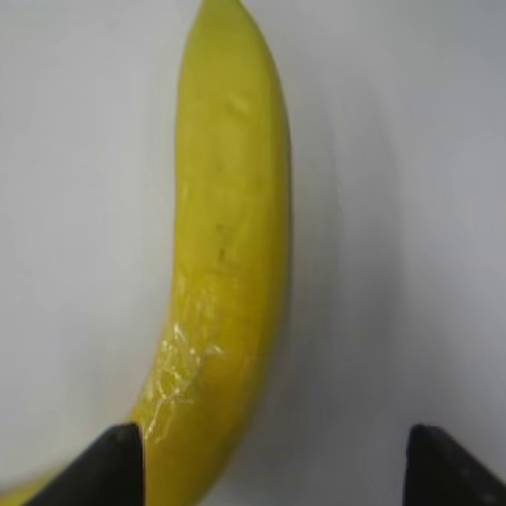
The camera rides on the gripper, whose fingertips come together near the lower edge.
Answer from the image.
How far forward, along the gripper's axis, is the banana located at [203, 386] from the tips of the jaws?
74 mm.
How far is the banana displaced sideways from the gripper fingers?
20 mm to the left.
